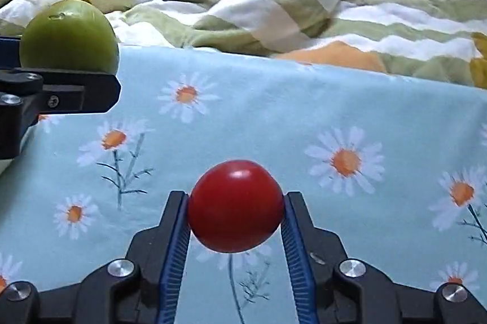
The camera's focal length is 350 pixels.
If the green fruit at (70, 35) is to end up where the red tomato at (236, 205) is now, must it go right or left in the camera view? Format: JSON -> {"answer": "right"}
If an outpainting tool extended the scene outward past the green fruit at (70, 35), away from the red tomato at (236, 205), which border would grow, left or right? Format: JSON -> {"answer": "left"}
